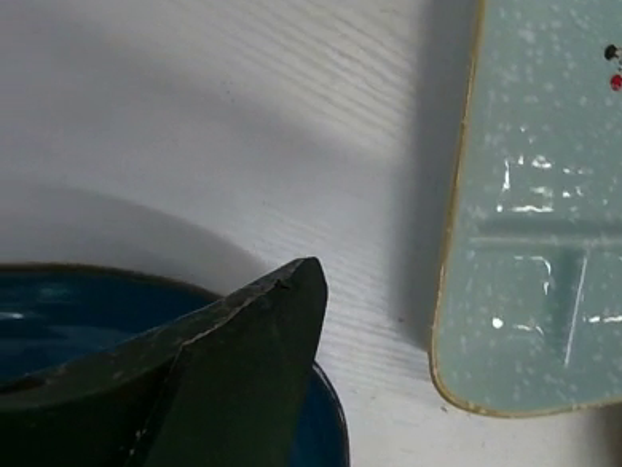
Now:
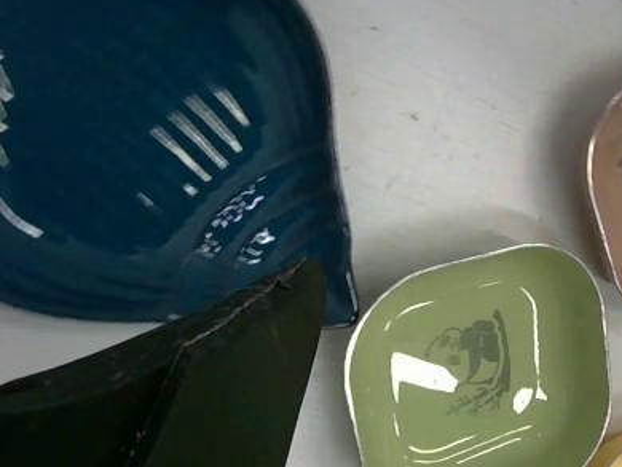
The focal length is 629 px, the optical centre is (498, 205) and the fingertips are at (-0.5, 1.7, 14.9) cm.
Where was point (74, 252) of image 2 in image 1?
out of view
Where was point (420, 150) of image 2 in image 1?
[448, 444]
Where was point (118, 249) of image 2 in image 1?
out of view
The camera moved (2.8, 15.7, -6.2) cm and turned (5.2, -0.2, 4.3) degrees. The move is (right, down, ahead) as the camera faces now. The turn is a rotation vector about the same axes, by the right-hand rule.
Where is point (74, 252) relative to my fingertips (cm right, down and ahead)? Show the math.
Same point in image 1: out of view, so can't triangulate
Depth ≈ 24.5 cm
Right of the camera ≈ -16.8 cm
Down from the camera ≈ 1.9 cm
From the fingertips = (right, down, depth) - fingertips = (-16.8, 1.9, 24.5) - (-0.5, 1.7, 14.9) = (-16.3, 0.2, 9.6) cm
Between the fingers? no
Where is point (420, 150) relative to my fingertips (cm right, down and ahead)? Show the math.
Same point in image 1: (448, 444)
Lens distortion: small
Corrected for the turn = (448, 444) rotated by (-5.2, 0.2, -4.3) degrees = (469, 515)
Parallax in y = 515 - 150 = 365 px
Pixels from centre = 515 - 205 = 310 px
Depth = (focal length * move down - pixels from centre * move ahead) / parallax = (629 * 15.7 - 310 * (-6.2)) / 365 = (9875.3 - (-1922)) / 365 = 11797.3 / 365 = 32.3 cm
Right of the camera = (x - centre x) * depth / focal length = (420 - 498) * 32.3 / 629 = -4.0 cm
Down from the camera = (y - centre y) * depth / focal length = (150 - 205) * 32.3 / 629 = -2.8 cm
From the fingertips = (right, down, depth) - fingertips = (-4.0, -2.8, 32.3) - (-0.5, 1.7, 14.9) = (-3.5, -4.5, 17.4) cm
Between the fingers? no
